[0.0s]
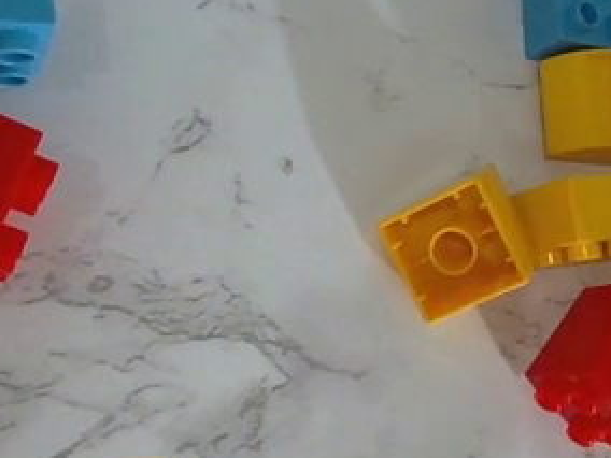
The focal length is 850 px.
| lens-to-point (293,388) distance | 8.8 inches |
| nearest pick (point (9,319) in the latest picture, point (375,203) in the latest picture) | Point (9,319) in the latest picture |
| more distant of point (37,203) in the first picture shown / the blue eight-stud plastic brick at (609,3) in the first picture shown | The blue eight-stud plastic brick at (609,3) in the first picture shown |
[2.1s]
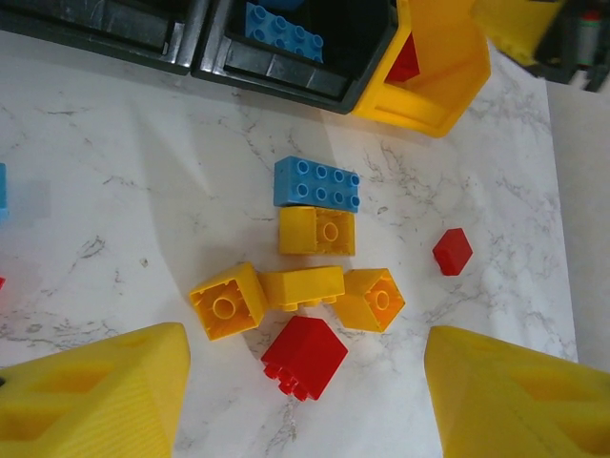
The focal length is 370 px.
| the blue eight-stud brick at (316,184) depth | 10.3 inches |
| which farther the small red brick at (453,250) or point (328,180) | The small red brick at (453,250) |
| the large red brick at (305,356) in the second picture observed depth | 8.8 inches |
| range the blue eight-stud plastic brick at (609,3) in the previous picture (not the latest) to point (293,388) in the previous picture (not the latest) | 6.2 inches |
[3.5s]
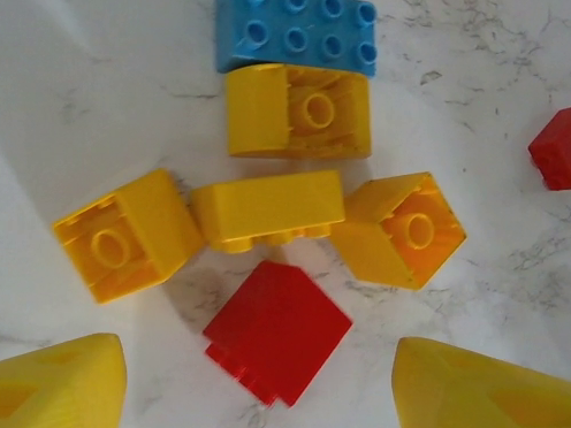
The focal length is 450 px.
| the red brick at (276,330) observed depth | 6.0 inches |
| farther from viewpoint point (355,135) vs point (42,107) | Point (355,135) |
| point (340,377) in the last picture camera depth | 7.9 inches |
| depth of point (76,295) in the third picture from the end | 8.2 inches |
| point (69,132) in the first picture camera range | 8.4 inches |
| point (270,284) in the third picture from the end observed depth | 8.9 inches |
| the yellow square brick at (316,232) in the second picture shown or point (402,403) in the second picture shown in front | The yellow square brick at (316,232) in the second picture shown |
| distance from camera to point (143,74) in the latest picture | 6.5 inches |
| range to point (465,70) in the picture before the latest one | 12.5 inches |
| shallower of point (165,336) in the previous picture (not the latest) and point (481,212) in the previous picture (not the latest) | Point (165,336) in the previous picture (not the latest) |
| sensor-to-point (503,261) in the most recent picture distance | 9.8 inches |
